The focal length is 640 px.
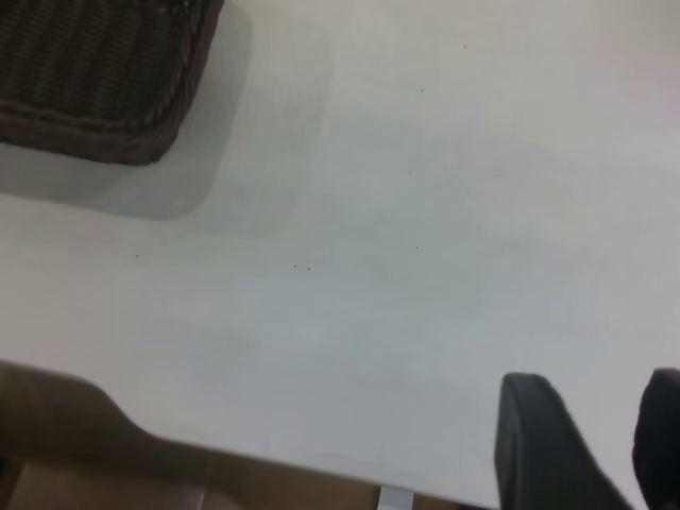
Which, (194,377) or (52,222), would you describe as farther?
(52,222)

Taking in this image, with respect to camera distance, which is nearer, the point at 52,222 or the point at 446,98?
the point at 52,222

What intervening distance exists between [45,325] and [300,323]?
16.2cm

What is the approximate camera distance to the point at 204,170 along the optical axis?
1.527 ft

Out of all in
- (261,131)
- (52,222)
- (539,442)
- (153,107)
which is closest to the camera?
(539,442)

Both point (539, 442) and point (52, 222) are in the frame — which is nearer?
point (539, 442)

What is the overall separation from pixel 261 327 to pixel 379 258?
0.095m

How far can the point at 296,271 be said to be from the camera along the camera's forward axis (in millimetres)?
441

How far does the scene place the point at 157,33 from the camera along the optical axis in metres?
0.490

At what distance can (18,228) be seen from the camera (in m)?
0.439

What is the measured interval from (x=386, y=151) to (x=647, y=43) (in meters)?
0.246

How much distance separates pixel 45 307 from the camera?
420 mm

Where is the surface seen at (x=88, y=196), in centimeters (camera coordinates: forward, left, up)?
(45.2, 17.0, 4.5)

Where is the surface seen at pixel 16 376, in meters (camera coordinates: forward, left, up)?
(0.405, 0.197, -0.072)

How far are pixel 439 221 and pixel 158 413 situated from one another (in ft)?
0.751

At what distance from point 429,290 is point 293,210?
111 millimetres

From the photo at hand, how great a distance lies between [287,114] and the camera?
488mm

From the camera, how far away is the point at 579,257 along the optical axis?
18.07 inches

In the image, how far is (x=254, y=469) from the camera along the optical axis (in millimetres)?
401

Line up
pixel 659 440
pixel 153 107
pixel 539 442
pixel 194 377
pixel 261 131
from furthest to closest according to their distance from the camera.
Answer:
pixel 261 131 > pixel 194 377 > pixel 153 107 > pixel 659 440 > pixel 539 442

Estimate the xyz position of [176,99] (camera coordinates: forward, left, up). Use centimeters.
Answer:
(37.4, 9.1, 9.3)

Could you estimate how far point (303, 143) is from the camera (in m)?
0.479

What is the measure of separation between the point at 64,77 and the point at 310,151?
0.604ft
